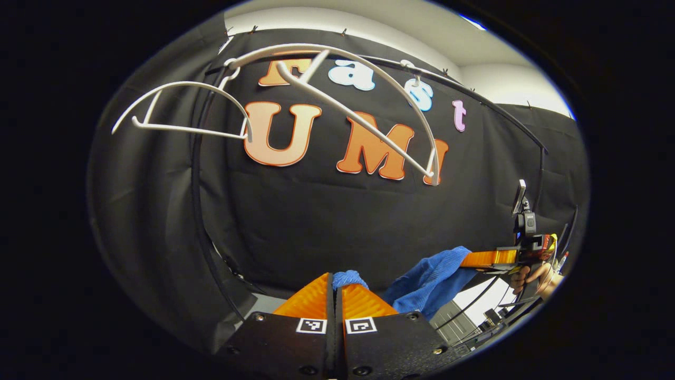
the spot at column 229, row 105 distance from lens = 50.5 cm
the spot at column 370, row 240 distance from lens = 84.6 cm
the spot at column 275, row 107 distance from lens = 56.2 cm
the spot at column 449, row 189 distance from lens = 85.5 cm
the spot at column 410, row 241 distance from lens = 91.2 cm
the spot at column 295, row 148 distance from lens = 63.6 cm
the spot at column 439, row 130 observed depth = 73.3 cm
